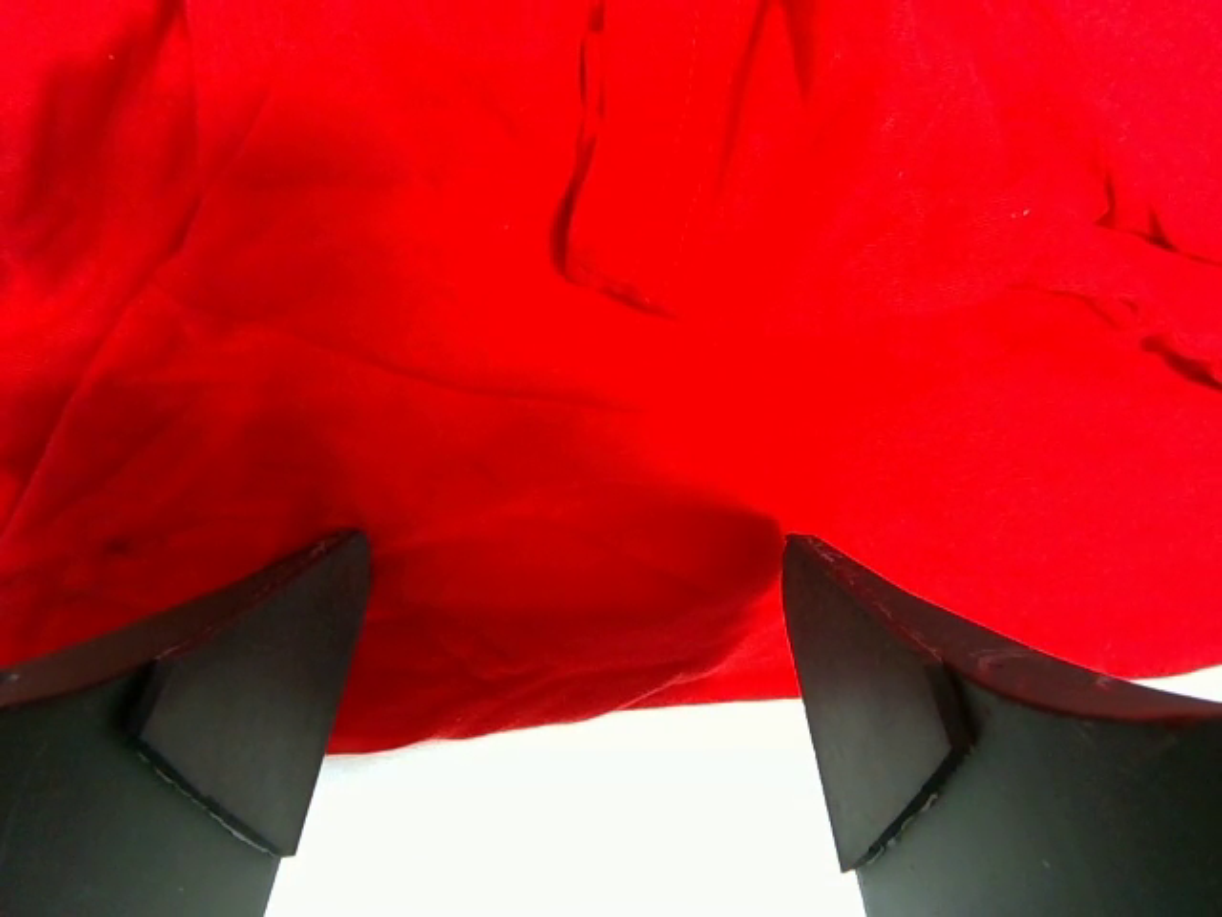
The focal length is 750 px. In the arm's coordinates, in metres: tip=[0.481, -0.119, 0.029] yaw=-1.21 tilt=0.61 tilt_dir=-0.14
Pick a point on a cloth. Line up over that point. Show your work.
Cloth: at (569, 297)
Spot straight below the gripper: (555, 527)
Gap right in the picture ≈ 0.004 m
Gap up in the picture ≈ 0.048 m
Picture right, in the arm's axes = (cos(yaw), sin(yaw)) = (cos(-1.21), sin(-1.21)) = (0.353, -0.936)
Picture up, in the arm's axes = (-sin(yaw), cos(yaw)) = (0.936, 0.353)
Move = gap right × picture right + gap up × picture up = 0.004 × (0.353, -0.936) + 0.048 × (0.936, 0.353) = (0.046, 0.013) m
Target = tip + move = (0.481, -0.119) + (0.046, 0.013) = (0.527, -0.106) m
Length of the move = √(0.046² + 0.013²) = 0.048 m
Lined up to begin with (within 0.02 m)? 0.048 ≥ 0.02, so no
